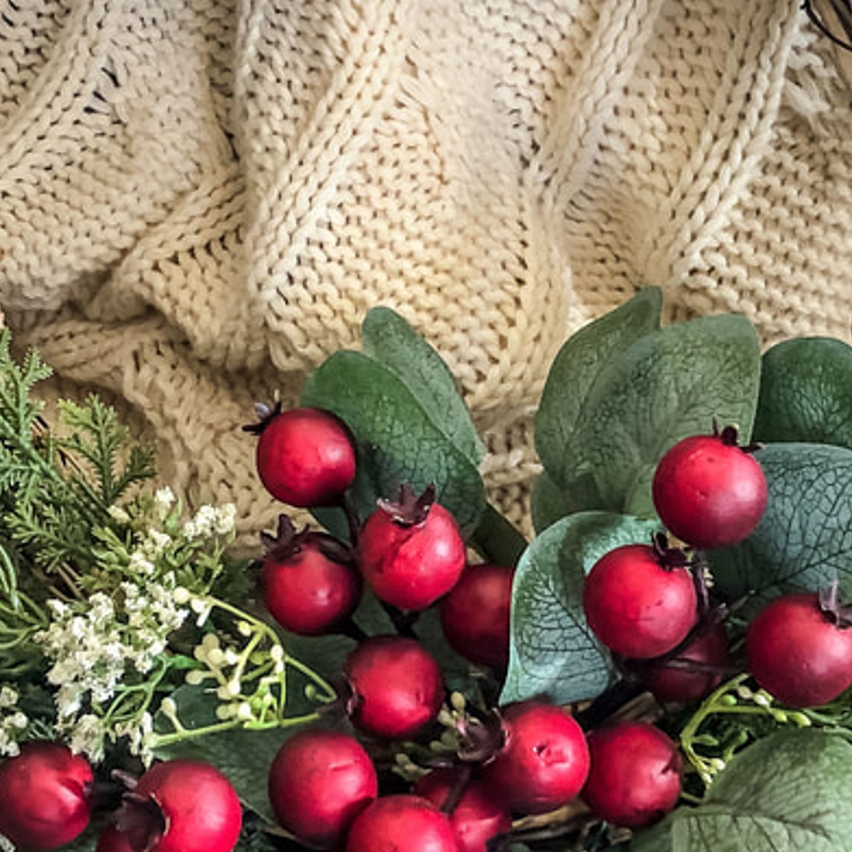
**the depth at the cluster of red berries at (412,696)?**
545 mm

